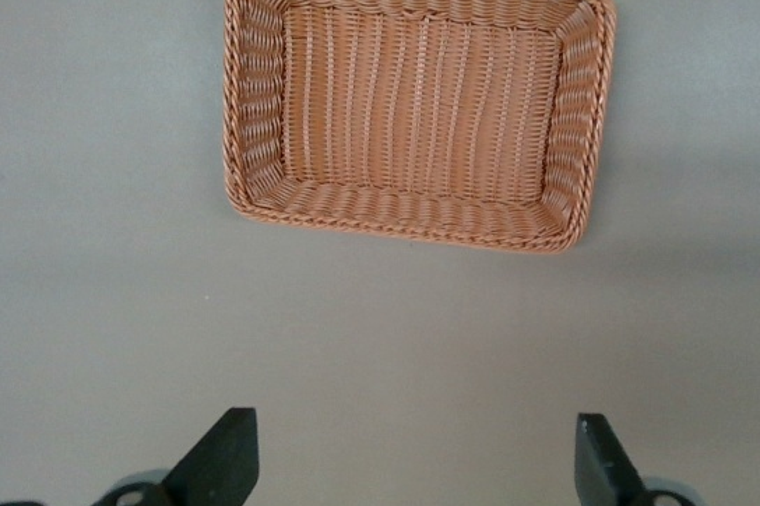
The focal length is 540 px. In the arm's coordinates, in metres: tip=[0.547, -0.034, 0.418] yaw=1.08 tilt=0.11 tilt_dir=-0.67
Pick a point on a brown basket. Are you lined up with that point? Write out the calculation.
Brown basket: pixel (417, 99)
Going straight down, the gripper lands at: (447, 230)
Offset right in the image ≈ -0.030 m
Offset up in the image ≈ 0.126 m
Image right, in the arm's axes = (cos(yaw), sin(yaw)) = (cos(1.08), sin(1.08)) = (0.471, 0.882)
Image up, in the arm's axes = (-sin(yaw), cos(yaw)) = (-0.882, 0.471)
Move = offset right × image right + offset up × image up = -0.030 × (0.471, 0.882) + 0.126 × (-0.882, 0.471) = (-0.125, 0.033) m
New position = tip + move = (0.547, -0.034) + (-0.125, 0.033) = (0.422, -0.001) m
Distance to move = √((-0.125)² + 0.033²) = 0.129 m
Lined up (within 0.02 m)? 0.129 ≥ 0.02, so no
